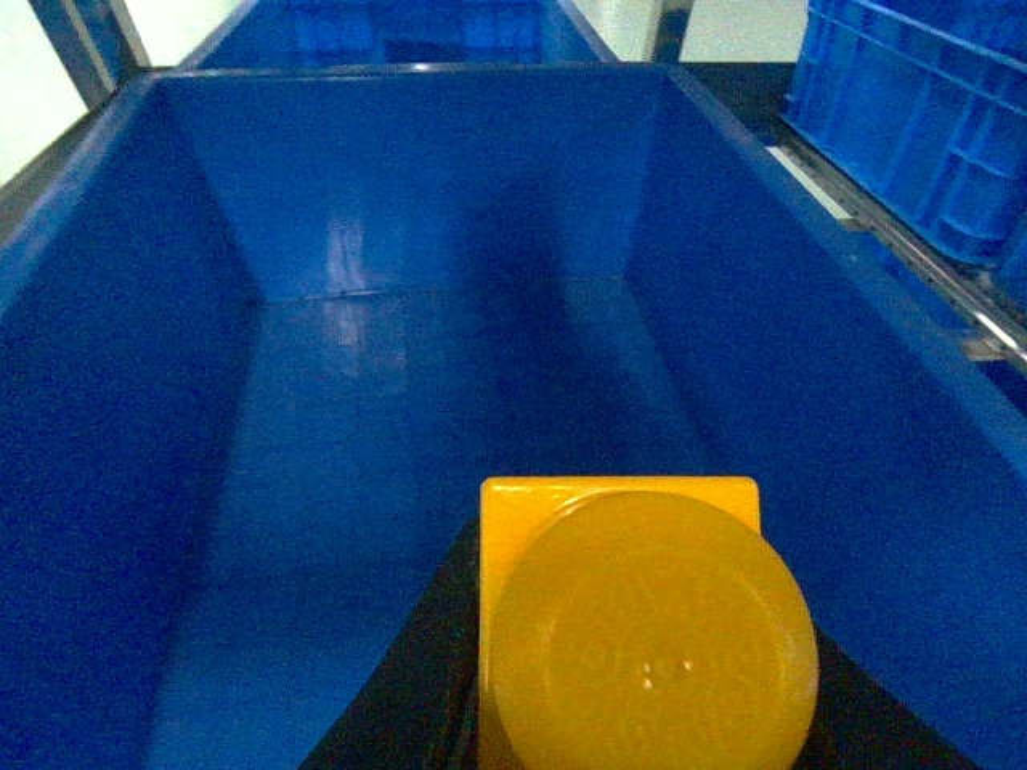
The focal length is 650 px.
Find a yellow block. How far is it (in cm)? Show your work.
Position in the image: (642, 628)
Opposite edges: (480, 623), (812, 623)
Size in pixels = 812 − 480 = 332 px
Actual size ≈ 3.3 cm
Distance from the camera = focal length × actual size ÷ size in pixels = 650 × 3.3 ÷ 332 = 6.5 cm
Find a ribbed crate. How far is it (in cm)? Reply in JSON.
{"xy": [915, 114], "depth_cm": 63.3}
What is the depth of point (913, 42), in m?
0.627
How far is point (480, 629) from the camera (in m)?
0.068
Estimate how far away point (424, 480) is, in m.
0.396
